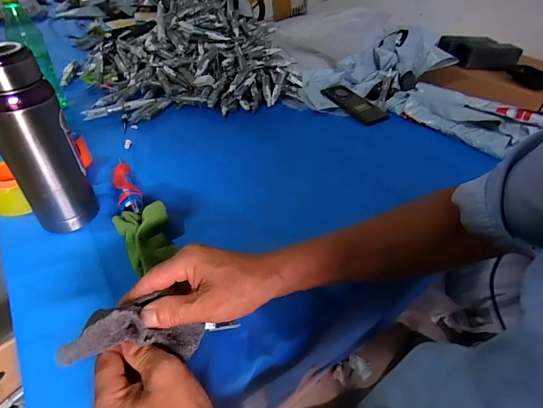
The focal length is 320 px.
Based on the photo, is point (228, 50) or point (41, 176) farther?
point (228, 50)

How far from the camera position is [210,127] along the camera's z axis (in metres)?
0.700

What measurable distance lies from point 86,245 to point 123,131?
31.0 centimetres

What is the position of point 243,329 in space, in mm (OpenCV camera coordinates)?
(-29, 127, 342)

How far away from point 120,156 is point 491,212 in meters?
0.573

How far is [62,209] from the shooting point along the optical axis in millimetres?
432

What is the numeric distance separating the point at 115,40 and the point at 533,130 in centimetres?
102.4

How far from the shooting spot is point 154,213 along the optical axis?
43.5 centimetres

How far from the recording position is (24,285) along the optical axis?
0.393 meters

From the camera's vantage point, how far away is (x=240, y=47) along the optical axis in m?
0.809

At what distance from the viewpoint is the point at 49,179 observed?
40.0 centimetres

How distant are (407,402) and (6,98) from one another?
0.531 meters

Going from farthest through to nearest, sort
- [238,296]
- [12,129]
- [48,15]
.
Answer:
[48,15] > [12,129] > [238,296]

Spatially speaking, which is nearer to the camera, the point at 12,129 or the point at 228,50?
the point at 12,129

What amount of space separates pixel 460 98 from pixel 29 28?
0.927 metres

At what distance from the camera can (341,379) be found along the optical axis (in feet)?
3.000

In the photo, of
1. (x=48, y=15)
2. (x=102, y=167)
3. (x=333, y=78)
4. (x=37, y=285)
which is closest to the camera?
(x=37, y=285)

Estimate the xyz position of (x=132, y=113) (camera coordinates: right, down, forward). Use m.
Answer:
(-0.307, -0.201, 0.693)

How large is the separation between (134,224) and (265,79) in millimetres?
521

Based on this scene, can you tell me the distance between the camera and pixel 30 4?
1.345 metres

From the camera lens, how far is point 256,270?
30.5cm

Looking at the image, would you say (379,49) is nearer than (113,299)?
No

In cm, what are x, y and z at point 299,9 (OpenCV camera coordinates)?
(10.9, -78.7, 126.1)
